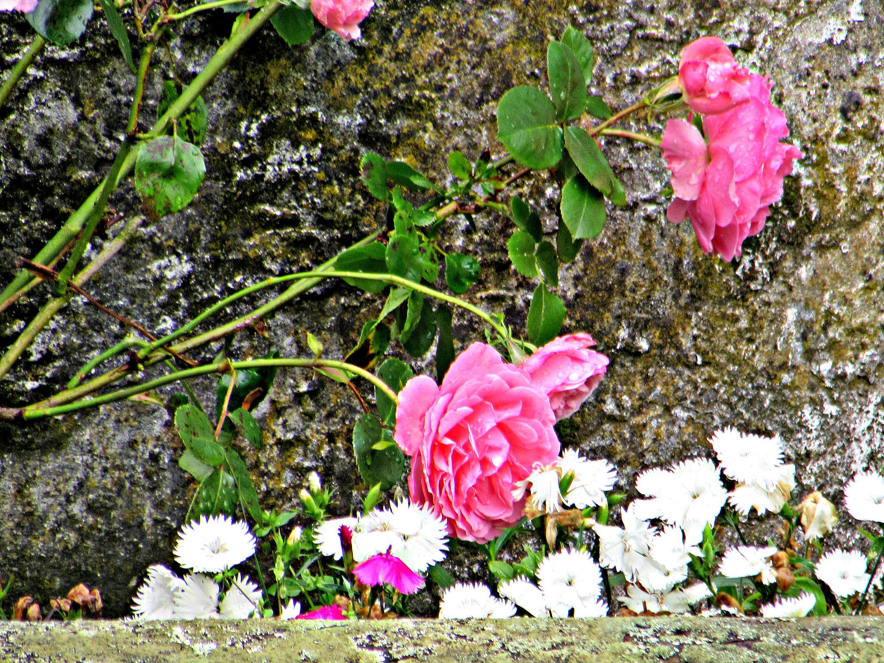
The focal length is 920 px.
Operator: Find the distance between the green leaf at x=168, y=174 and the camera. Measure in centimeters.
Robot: About 42.6 centimeters
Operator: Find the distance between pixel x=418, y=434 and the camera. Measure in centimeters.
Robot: About 43.2 centimeters
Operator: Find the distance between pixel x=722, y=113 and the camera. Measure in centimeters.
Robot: About 44.3 centimeters
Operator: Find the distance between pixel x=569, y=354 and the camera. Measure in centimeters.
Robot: About 45.1 centimeters
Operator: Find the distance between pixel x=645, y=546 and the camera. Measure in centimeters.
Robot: About 50.0 centimeters
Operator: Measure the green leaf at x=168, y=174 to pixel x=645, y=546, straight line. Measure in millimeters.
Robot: About 313 millimeters
